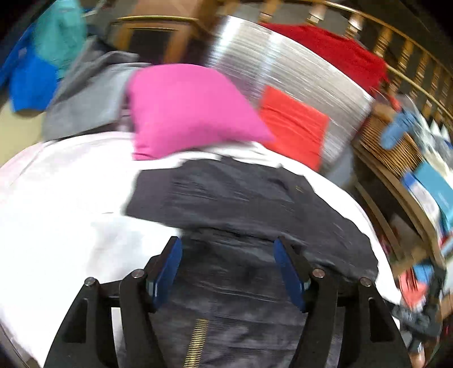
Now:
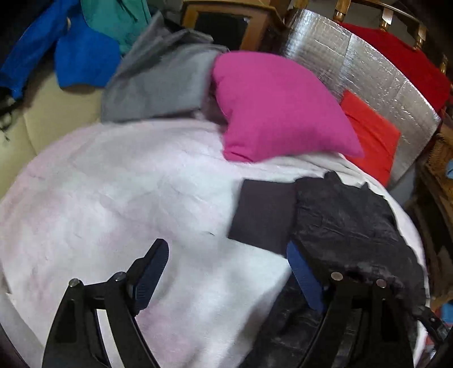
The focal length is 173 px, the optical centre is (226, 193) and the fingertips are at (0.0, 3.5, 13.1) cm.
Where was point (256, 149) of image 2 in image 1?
[158, 147]
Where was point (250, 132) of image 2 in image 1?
[154, 134]
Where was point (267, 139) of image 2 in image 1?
[168, 138]
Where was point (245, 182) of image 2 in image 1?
[141, 172]
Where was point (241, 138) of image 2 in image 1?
[146, 140]
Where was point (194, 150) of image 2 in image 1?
[106, 155]
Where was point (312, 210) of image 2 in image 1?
[184, 183]
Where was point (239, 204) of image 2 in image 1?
[135, 189]
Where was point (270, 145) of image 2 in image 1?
[171, 142]
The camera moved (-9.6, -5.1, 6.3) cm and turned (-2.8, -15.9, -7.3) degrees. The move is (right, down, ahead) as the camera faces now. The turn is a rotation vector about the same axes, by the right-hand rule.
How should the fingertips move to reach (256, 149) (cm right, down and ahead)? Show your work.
Same point in image 1: (158, 147)
Lens distortion: too large to triangulate
Depth: about 33.8 cm
Right of the camera: about 6.1 cm
Down from the camera: about -8.9 cm
From the fingertips = (right, down, depth) - fingertips = (6.1, -8.9, 33.8) - (0.0, 3.5, 13.1) = (6.1, -12.4, 20.7) cm
Between the fingers? no
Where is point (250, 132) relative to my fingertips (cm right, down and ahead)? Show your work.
Same point in image 1: (154, 134)
Lens distortion: too large to triangulate
Depth: about 32.7 cm
Right of the camera: about 4.8 cm
Down from the camera: about -12.2 cm
From the fingertips = (right, down, depth) - fingertips = (4.8, -12.2, 32.7) - (0.0, 3.5, 13.1) = (4.8, -15.7, 19.6) cm
Between the fingers? no
